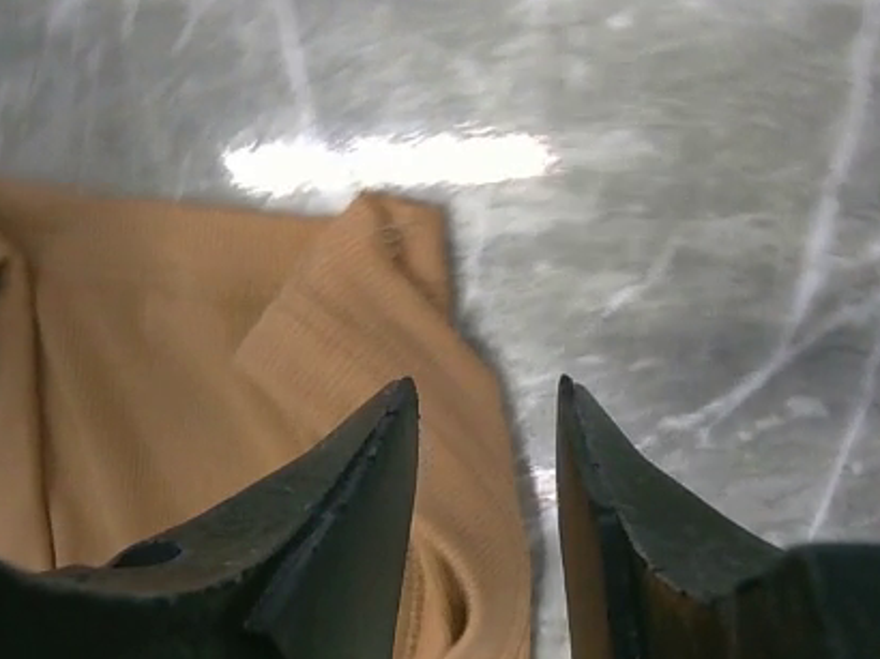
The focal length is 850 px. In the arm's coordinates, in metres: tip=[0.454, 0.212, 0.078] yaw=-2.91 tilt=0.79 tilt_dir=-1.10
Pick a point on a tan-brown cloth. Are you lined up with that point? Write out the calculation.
Tan-brown cloth: pixel (101, 365)
Spot straight below the gripper: (553, 344)
Error right in the picture ≈ -0.127 m
Error up in the picture ≈ -0.010 m
Picture right, in the arm's axes = (cos(yaw), sin(yaw)) = (cos(-2.91), sin(-2.91)) = (-0.973, -0.230)
Picture up, in the arm's axes = (-sin(yaw), cos(yaw)) = (0.230, -0.973)
Move = error right × picture right + error up × picture up = -0.127 × (-0.973, -0.230) + (-0.010) × (0.230, -0.973) = (0.121, 0.039) m
Target = tip + move = (0.454, 0.212) + (0.121, 0.039) = (0.575, 0.251) m
Length of the move = √(0.121² + 0.039²) = 0.127 m
Lined up (within 0.02 m)? 0.127 ≥ 0.02, so no
